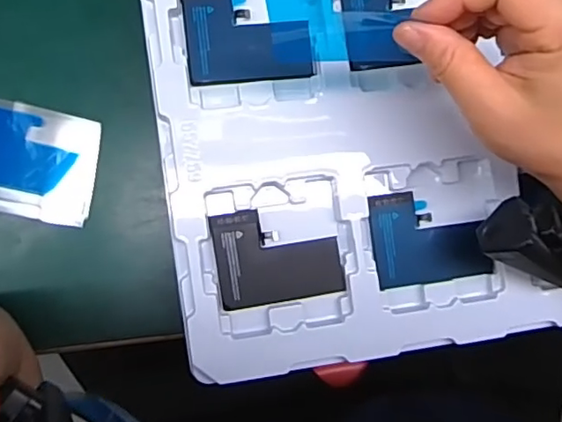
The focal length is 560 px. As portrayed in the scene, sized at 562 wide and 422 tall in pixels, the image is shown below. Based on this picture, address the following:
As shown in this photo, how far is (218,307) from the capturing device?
0.332 metres

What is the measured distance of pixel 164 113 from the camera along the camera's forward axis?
1.084 ft

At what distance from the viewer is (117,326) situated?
416 millimetres

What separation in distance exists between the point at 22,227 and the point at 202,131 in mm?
159

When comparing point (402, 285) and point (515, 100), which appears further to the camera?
point (402, 285)

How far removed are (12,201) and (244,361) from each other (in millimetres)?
217

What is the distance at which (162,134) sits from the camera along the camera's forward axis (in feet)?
1.123

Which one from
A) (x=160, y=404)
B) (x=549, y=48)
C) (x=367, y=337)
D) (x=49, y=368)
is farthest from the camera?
(x=160, y=404)

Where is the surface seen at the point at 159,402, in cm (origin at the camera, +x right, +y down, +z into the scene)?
(-13.2, 20.8, 60.6)

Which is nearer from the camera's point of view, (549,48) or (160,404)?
(549,48)

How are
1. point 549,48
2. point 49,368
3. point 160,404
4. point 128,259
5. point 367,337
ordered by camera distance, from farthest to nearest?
point 160,404 > point 49,368 > point 128,259 > point 367,337 > point 549,48

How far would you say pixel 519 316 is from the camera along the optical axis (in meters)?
0.353

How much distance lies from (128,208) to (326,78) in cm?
17.9

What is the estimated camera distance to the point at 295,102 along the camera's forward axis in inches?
13.47

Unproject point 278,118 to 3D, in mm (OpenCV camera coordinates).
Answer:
(-1, -56, 340)

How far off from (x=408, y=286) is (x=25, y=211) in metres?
0.285

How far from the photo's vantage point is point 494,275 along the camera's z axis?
357mm

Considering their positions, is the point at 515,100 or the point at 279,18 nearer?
the point at 515,100

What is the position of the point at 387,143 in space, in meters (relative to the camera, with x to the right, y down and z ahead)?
(0.066, -0.042, 0.347)

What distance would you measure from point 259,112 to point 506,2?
0.154m

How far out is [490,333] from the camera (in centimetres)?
35.0

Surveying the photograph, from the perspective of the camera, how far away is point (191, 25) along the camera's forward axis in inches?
13.35

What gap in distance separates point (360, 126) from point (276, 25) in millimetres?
82
